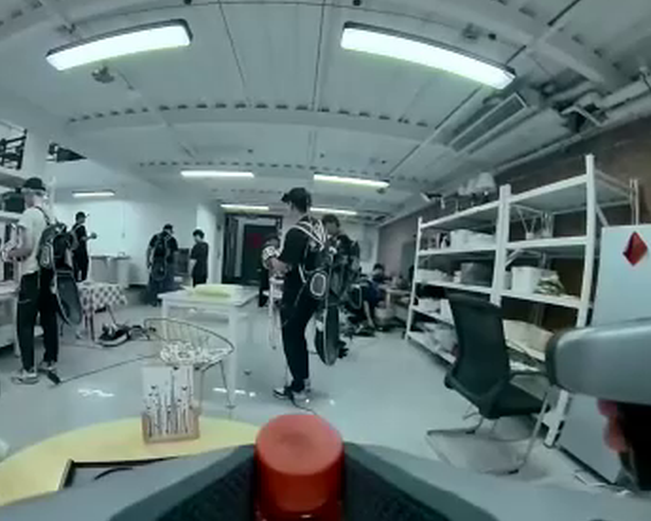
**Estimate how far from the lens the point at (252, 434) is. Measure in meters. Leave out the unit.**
0.466

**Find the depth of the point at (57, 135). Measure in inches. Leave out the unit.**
115.9

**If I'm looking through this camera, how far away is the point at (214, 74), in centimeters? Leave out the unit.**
255.7

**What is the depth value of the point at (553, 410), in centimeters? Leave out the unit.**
159.9

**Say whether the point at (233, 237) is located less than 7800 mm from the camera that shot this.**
yes

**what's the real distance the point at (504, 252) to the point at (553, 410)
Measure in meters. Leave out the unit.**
1.436

